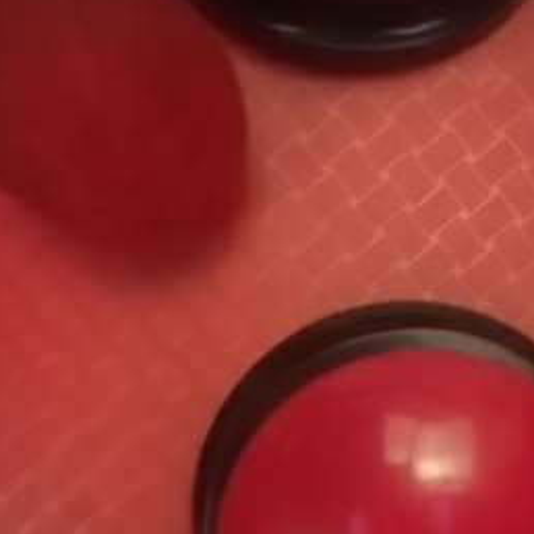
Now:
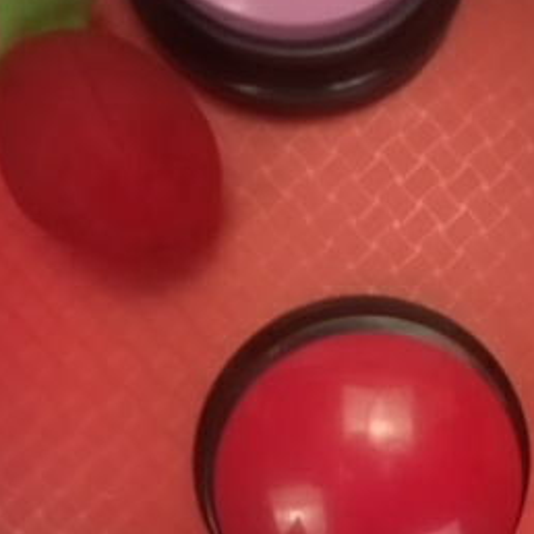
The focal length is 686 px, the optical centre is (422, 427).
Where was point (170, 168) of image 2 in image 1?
[178, 119]
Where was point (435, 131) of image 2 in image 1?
[519, 100]
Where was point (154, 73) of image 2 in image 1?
out of view
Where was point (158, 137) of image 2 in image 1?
[163, 75]
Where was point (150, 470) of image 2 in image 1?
[139, 507]
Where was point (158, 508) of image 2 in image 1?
out of view
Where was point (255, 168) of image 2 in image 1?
[290, 135]
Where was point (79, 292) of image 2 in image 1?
[61, 280]
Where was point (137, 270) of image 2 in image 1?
[135, 255]
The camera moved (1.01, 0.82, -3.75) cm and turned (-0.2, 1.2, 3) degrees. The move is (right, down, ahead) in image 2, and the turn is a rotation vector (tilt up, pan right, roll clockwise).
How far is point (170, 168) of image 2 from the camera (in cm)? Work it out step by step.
Match in image 1: (178, 119)
Lens distortion: too large to triangulate
Depth by eye ≈ 13.7 cm
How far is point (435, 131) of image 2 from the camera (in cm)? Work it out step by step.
Match in image 1: (519, 100)
Lens distortion: too large to triangulate
Depth by eye ≈ 17.9 cm
